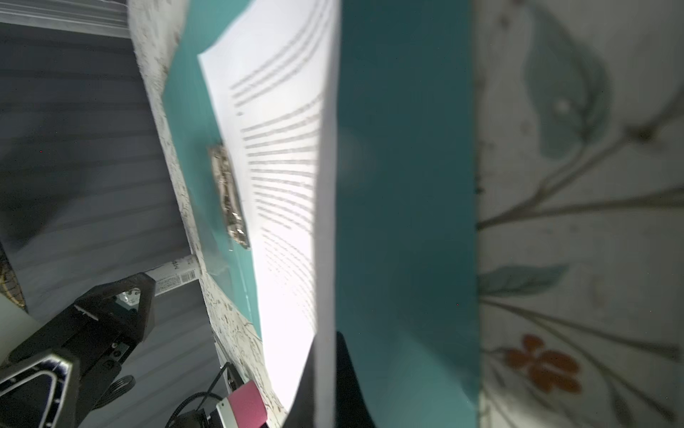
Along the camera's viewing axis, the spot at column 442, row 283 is 81 mm out.
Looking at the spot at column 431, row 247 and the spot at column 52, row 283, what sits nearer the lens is the spot at column 431, row 247.
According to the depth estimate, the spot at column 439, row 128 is 69 mm from the camera.
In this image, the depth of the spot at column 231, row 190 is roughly 219 mm.
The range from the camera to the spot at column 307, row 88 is 99 mm.
